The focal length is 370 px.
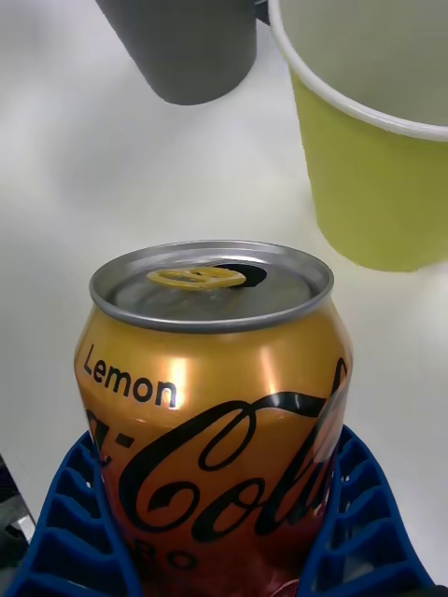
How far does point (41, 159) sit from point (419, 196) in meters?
0.521

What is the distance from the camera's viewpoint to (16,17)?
0.660 m

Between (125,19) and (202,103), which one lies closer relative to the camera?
(125,19)

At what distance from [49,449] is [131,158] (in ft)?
1.228

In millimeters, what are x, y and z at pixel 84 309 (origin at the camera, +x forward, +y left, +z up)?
(437, 162, -9)

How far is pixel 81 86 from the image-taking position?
56.7 cm

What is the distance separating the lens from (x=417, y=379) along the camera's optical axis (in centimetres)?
33.3

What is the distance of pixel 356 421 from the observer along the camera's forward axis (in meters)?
0.335

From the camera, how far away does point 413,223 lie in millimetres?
243

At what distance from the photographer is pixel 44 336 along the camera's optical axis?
435 millimetres

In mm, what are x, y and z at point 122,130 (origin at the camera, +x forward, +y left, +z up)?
(516, 138, 243)

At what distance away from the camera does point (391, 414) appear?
0.330 meters

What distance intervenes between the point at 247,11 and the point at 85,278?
36.2 cm

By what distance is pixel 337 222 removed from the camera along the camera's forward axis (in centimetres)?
31.5

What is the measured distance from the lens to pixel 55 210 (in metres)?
0.497

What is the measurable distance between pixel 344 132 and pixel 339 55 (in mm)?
148

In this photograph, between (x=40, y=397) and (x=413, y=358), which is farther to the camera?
(x=40, y=397)

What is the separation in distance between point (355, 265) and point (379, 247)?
0.217 ft

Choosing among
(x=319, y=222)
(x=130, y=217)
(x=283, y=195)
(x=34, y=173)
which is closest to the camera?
(x=319, y=222)

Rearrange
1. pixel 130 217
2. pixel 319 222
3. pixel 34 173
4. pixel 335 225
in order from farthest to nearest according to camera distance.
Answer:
1. pixel 34 173
2. pixel 130 217
3. pixel 319 222
4. pixel 335 225

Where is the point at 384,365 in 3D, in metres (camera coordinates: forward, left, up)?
(0.343, -0.154, -0.060)

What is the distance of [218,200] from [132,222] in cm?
11.4

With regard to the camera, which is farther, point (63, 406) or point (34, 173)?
point (34, 173)
